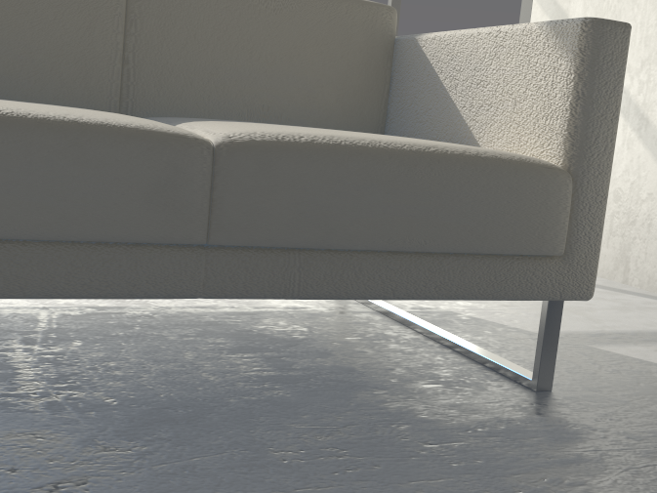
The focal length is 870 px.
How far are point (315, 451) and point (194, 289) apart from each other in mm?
255

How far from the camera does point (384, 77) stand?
183cm

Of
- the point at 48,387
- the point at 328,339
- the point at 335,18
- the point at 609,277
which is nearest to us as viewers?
the point at 48,387

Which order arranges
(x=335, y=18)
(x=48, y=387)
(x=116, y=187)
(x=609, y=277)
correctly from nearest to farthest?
1. (x=116, y=187)
2. (x=48, y=387)
3. (x=335, y=18)
4. (x=609, y=277)

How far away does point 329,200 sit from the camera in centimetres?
115

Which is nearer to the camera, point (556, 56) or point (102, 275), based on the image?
point (102, 275)

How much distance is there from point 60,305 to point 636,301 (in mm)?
1506

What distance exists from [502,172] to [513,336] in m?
0.60

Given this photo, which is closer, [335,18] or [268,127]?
[268,127]

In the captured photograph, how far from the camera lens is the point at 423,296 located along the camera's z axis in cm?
126

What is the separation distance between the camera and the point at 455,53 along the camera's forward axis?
63.7 inches

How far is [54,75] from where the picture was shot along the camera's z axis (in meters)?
1.55

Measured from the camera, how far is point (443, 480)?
1.00 meters

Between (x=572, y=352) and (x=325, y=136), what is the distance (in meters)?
0.78

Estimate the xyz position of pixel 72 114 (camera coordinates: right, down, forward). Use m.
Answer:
(-0.31, -0.16, 1.03)

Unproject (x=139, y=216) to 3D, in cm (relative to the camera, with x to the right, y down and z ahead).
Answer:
(-23, -4, 105)

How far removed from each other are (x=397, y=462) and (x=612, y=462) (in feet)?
0.95

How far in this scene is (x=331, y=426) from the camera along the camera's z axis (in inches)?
44.9

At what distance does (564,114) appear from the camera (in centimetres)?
134

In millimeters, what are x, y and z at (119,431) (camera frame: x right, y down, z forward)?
(-253, 224, 1051)

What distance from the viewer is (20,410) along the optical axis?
1.09m

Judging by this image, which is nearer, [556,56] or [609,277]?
[556,56]

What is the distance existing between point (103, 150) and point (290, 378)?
0.49 m
